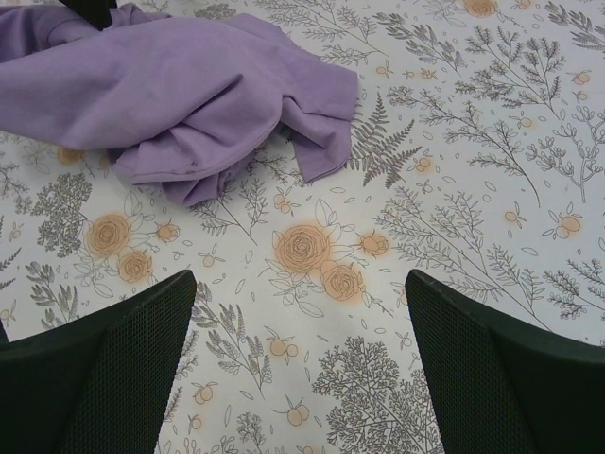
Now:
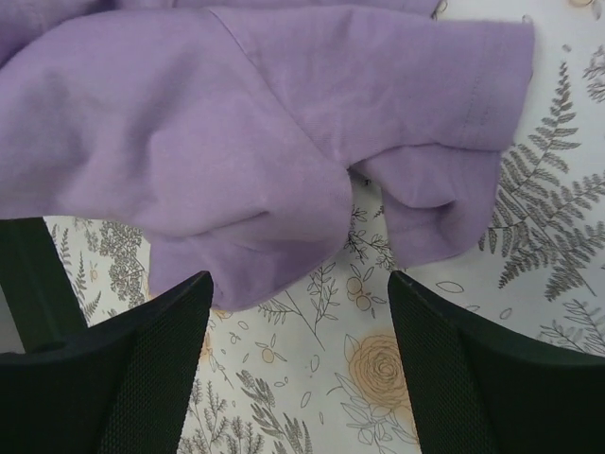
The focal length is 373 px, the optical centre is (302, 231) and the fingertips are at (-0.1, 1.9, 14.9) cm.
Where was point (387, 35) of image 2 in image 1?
[294, 59]
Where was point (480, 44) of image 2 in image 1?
[335, 71]
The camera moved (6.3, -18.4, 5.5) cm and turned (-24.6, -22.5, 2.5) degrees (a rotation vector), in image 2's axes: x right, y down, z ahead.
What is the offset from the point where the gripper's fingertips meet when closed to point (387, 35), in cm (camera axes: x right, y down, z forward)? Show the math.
Same point in image 1: (294, 59)
Lens distortion: small
With the camera's turn undone = (294, 59) rotated by (24.6, 22.5, -2.5) degrees = (463, -240)
Shift in y = -240 − 35 = -275 px
Pixels from centre = -240 − 231 = -471 px
Depth = (focal length × move down − pixels from centre × move ahead) / shift = (373 × (-18.4) − (-471) × 5.5) / (-275) = (-6863.2 − (-2590.5)) / (-275) = -4272.7 / (-275) = 15.5 cm
Right of the camera = (x − centre x) × depth / focal length = (387 − 302) × 15.5 / 373 = 3.5 cm
Down from the camera = (y − centre y) × depth / focal length = (35 − 231) × 15.5 / 373 = -8.1 cm
From the fingertips = (right, down, depth) − fingertips = (3.5, -8.1, 15.5) − (-0.1, 1.9, 14.9) = (3.6, -10.0, 0.6) cm
Between the fingers? no
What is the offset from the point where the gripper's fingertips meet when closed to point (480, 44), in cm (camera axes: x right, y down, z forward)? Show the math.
Same point in image 1: (335, 71)
Lens distortion: small
With the camera's turn undone = (335, 71) rotated by (24.6, 22.5, -2.5) degrees = (533, -242)
Shift in y = -242 − 44 = -286 px
Pixels from centre = -242 − 231 = -473 px
Depth = (focal length × move down − pixels from centre × move ahead) / shift = (373 × (-18.4) − (-473) × 5.5) / (-286) = (-6863.2 − (-2601.5)) / (-286) = -4261.7 / (-286) = 14.9 cm
Right of the camera = (x − centre x) × depth / focal length = (480 − 302) × 14.9 / 373 = 7.1 cm
Down from the camera = (y − centre y) × depth / focal length = (44 − 231) × 14.9 / 373 = -7.5 cm
From the fingertips = (right, down, depth) − fingertips = (7.1, -7.5, 14.9) − (-0.1, 1.9, 14.9) = (7.2, -9.4, 0.0) cm
Between the fingers? no
